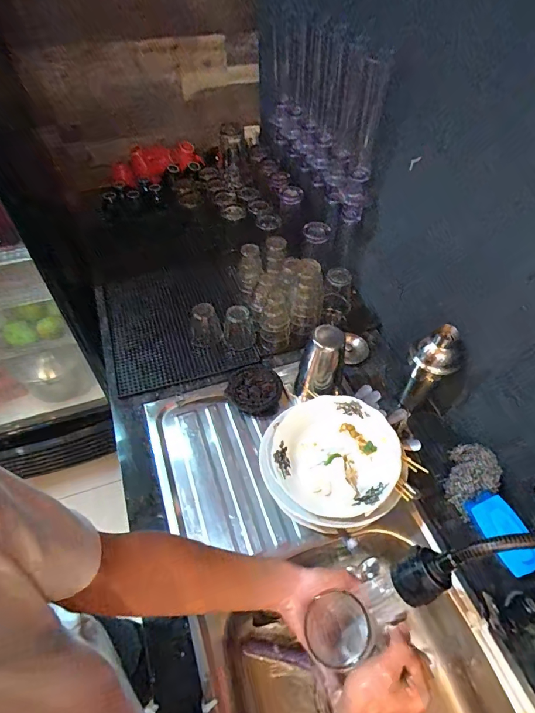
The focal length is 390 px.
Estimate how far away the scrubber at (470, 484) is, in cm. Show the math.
Opposite edges: (468, 443), (468, 520)
True span ≈ 12.9 cm
Apparent span = 520 − 443 = 77 px
Depth = focal length × true span ÷ apparent span = 390 × 12.9 ÷ 77 = 65.3 cm
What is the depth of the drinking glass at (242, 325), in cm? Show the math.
Opposite edges: (233, 305), (243, 351)
True span ≈ 9.9 cm
Apparent span = √((243 − 233)² + (351 − 305)²) = 47 px
Depth = focal length × true span ÷ apparent span = 390 × 9.9 ÷ 47 = 82.1 cm
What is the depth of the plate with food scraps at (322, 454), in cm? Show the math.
Opposite edges: (258, 462), (402, 462)
True span ≈ 21.5 cm
Apparent span = 402 − 258 = 144 px
Depth = focal length × true span ÷ apparent span = 390 × 21.5 ÷ 144 = 58.2 cm
